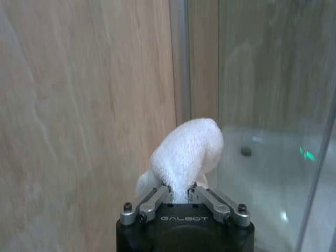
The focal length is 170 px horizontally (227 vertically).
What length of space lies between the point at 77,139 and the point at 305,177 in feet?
1.80

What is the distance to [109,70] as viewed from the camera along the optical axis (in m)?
0.29

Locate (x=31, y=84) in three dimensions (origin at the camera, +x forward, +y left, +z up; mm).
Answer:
(194, 159, 37)

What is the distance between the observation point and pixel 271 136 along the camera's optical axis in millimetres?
460

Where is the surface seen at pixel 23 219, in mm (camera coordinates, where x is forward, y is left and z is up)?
(203, 177, -82)

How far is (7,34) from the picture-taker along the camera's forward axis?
6.77 inches

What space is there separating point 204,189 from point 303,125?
40.2 centimetres

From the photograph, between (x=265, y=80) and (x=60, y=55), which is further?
(x=265, y=80)

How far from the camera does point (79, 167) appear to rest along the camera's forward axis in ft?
0.85

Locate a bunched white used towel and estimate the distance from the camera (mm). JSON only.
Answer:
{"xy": [184, 157], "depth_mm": 176}

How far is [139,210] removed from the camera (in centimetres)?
13.2

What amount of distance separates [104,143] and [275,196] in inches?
19.48

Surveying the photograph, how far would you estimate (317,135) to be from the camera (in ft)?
1.36

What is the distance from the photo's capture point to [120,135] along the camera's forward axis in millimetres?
328

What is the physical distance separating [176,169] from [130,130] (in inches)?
8.00

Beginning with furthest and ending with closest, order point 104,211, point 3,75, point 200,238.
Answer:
point 104,211 → point 3,75 → point 200,238

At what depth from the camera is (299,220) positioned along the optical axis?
0.50m

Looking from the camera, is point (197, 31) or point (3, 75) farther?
point (197, 31)
